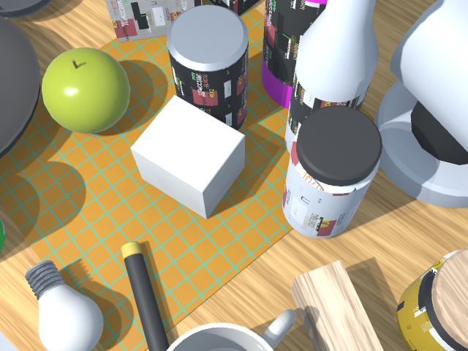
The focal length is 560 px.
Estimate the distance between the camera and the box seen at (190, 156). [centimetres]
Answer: Estimated at 46.3cm.
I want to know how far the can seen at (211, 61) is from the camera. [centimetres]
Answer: Roughly 43.2cm from the viewpoint.
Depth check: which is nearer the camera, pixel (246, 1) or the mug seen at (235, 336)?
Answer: It's the mug seen at (235, 336).
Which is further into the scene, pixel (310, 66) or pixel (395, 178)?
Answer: Pixel (395, 178) is deeper.
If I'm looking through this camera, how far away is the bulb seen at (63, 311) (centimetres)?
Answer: I'd estimate 42.6cm.
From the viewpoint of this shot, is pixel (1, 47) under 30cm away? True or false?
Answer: false
